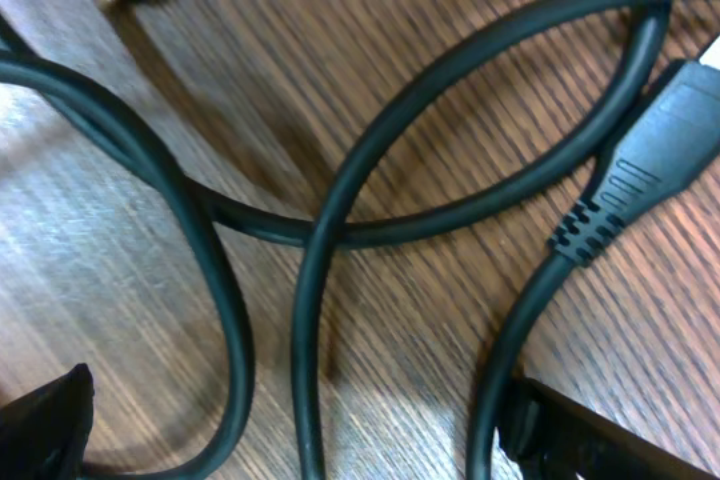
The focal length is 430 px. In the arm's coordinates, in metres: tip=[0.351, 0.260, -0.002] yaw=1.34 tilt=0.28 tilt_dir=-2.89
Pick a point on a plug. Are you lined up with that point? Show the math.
Plug: pixel (672, 135)
Spot straight below the gripper: (304, 387)
Error right in the picture ≈ 0.067 m
Error up in the picture ≈ 0.056 m
Picture right, in the arm's axes = (cos(yaw), sin(yaw)) = (cos(1.34), sin(1.34)) = (0.229, 0.973)
Picture up, in the arm's axes = (-sin(yaw), cos(yaw)) = (-0.973, 0.229)
Move = error right × picture right + error up × picture up = 0.067 × (0.229, 0.973) + 0.056 × (-0.973, 0.229) = (-0.039, 0.078) m
New position = tip + move = (0.351, 0.260) + (-0.039, 0.078) = (0.312, 0.338) m
Length of the move = √((-0.039)² + 0.078²) = 0.087 m
Lined up (within 0.02 m)? 0.087 ≥ 0.02, so no
